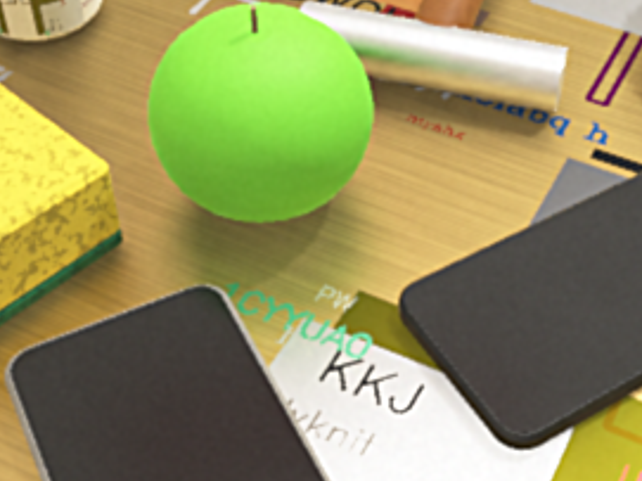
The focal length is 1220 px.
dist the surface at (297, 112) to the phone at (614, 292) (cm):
12.5
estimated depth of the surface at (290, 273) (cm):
43.6
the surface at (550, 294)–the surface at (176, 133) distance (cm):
13.8
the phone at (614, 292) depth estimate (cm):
41.4
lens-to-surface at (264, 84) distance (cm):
40.2
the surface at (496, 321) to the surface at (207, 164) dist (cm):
10.9
